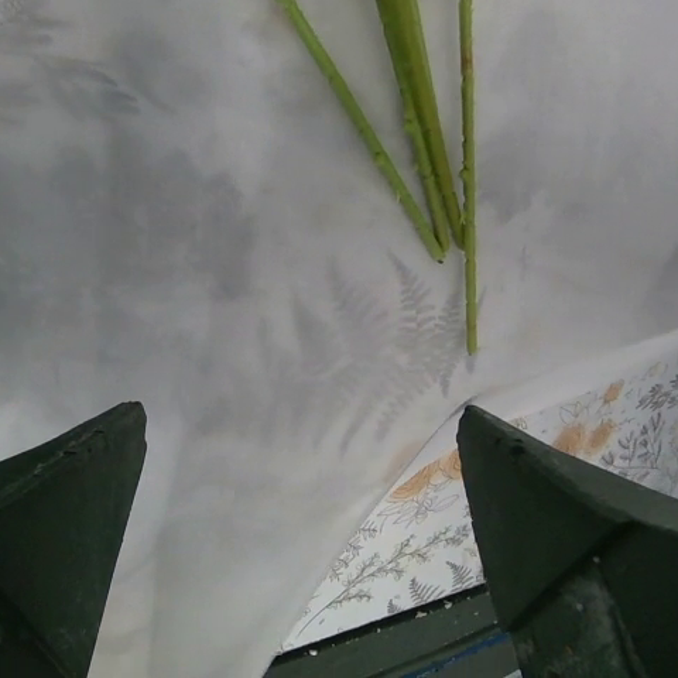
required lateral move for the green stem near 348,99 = Right.
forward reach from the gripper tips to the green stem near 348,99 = 10.7 cm.
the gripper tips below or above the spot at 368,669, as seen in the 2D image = Above.
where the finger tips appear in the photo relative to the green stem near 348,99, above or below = Below.
